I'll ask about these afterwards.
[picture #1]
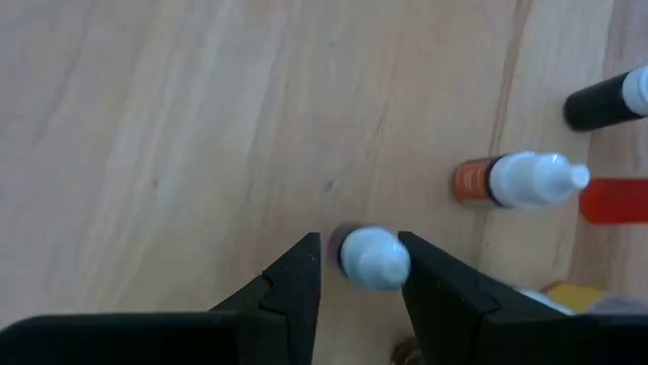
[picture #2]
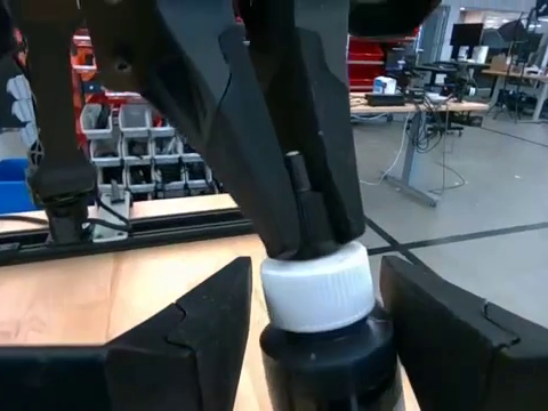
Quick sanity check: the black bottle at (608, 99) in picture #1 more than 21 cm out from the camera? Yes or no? No.
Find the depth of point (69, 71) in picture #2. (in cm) 42.7 cm.
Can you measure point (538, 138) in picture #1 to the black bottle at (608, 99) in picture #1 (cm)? 2.6 cm.
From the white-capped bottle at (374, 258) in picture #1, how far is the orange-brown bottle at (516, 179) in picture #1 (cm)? 5.2 cm.
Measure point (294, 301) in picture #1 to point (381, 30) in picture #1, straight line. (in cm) 11.2 cm.
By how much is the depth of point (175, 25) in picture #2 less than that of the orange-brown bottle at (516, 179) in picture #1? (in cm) 2.2 cm.
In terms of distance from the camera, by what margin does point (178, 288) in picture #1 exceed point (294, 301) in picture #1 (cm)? 5.0 cm.
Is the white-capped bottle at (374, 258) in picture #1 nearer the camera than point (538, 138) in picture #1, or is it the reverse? The white-capped bottle at (374, 258) in picture #1.
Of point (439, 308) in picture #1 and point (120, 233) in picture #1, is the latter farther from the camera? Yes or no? Yes.
